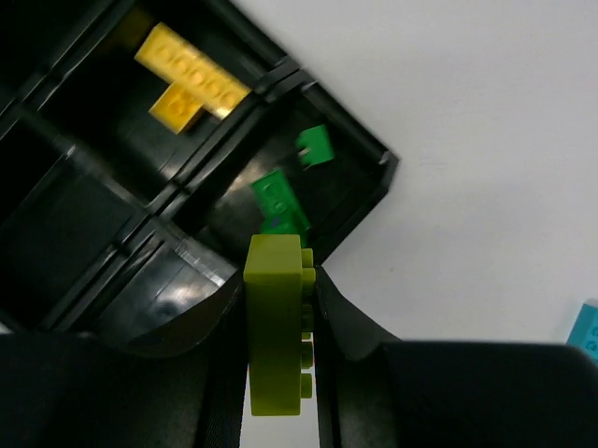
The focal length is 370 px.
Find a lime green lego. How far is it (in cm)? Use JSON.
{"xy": [275, 274], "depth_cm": 11.4}
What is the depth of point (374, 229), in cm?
36.4
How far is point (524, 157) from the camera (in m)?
0.367
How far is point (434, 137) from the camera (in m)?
0.359
